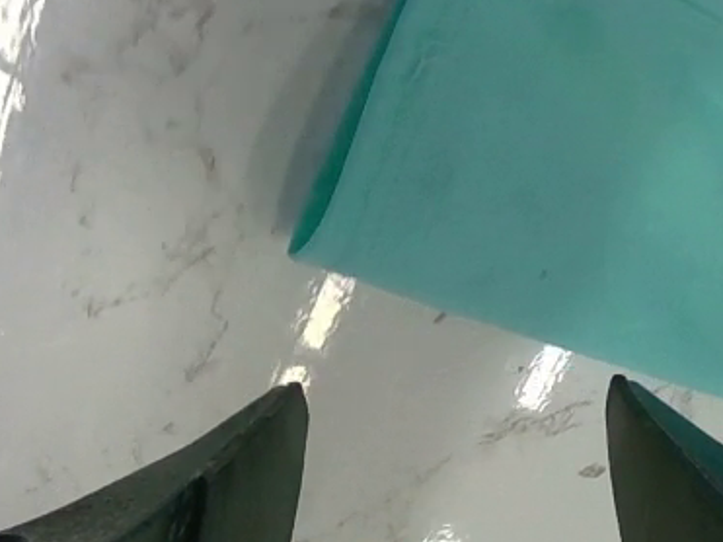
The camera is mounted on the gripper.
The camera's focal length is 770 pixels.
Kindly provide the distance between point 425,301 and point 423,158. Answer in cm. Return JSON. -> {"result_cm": 4.3}
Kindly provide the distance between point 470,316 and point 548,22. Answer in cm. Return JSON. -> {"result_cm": 8.6}
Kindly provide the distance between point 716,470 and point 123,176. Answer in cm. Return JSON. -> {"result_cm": 14.9}
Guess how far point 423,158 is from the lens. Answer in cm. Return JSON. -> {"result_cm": 20.2}
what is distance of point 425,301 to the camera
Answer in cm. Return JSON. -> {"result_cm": 22.2}
